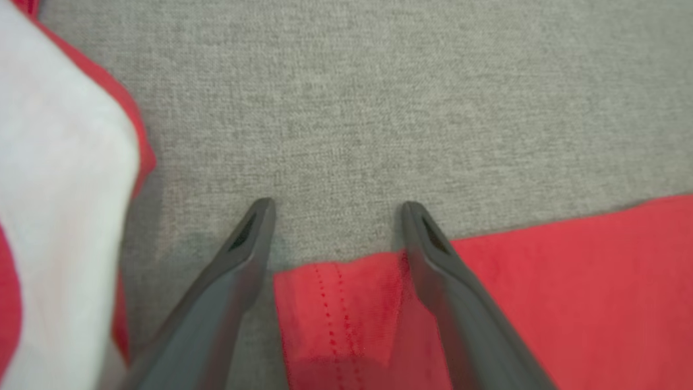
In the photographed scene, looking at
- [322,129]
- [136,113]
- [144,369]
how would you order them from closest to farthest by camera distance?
[144,369], [136,113], [322,129]

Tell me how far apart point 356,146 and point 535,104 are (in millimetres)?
70

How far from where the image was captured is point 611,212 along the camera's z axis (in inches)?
4.59

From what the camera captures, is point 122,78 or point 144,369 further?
point 122,78

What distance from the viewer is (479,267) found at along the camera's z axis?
0.332 ft

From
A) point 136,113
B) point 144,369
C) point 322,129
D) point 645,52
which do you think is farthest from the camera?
point 645,52

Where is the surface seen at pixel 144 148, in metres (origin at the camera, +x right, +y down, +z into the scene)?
(-0.051, -0.012, 0.077)

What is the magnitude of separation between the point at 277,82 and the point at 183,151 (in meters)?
0.035

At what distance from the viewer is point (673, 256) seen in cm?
11.5

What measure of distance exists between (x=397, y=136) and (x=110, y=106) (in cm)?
7.8

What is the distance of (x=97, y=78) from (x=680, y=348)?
7.73 inches

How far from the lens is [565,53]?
0.422 ft

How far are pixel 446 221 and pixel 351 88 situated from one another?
5.2 cm

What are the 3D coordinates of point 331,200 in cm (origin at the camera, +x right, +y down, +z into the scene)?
(-0.4, 0.1, 9.5)

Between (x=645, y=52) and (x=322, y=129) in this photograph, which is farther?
(x=645, y=52)

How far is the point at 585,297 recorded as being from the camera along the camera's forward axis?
0.348 feet

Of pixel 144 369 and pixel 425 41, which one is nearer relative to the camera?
pixel 144 369

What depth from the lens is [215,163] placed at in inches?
3.55

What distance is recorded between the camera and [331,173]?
97mm

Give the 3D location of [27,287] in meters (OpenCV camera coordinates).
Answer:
(-0.064, 0.019, 0.059)

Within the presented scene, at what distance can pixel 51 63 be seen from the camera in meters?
0.067

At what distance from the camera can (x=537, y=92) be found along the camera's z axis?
0.121 m

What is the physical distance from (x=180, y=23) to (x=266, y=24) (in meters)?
0.027
